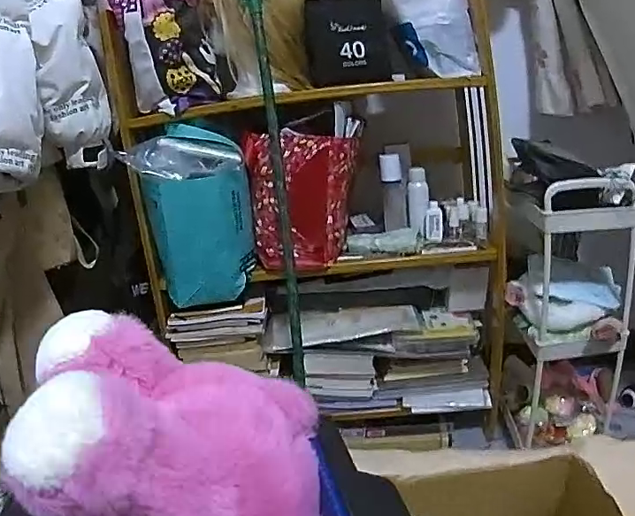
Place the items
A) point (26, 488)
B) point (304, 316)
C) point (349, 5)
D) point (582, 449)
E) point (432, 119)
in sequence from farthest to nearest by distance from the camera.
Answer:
1. point (432, 119)
2. point (304, 316)
3. point (349, 5)
4. point (582, 449)
5. point (26, 488)

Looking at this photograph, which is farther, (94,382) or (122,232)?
(122,232)

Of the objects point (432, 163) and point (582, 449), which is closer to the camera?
point (582, 449)

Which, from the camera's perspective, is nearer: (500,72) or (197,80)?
(197,80)

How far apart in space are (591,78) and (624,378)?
0.728m

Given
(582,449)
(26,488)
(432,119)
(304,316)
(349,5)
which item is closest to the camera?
(26,488)

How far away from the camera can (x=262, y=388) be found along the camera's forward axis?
10.0 cm

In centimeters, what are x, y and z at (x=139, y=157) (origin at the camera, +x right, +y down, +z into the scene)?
(-30.4, -17.7, 90.4)

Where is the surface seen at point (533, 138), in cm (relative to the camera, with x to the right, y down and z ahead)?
(52.0, -28.0, 120.2)

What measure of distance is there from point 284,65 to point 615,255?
0.904 metres

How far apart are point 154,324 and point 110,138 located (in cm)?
38.6

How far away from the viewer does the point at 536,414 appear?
102.3 cm

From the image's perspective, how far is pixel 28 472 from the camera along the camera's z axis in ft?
0.208

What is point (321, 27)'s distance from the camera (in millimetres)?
923

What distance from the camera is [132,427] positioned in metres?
0.072

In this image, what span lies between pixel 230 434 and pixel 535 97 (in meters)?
1.286

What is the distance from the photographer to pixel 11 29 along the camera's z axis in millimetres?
656

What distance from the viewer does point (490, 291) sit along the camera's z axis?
107.5cm

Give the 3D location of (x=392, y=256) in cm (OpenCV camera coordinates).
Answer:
(14.3, -0.4, 103.7)

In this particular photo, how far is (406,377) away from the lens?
111.7cm

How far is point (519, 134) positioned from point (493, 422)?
0.651 m

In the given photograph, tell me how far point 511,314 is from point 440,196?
0.327 m

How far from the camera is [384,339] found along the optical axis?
1.088 m
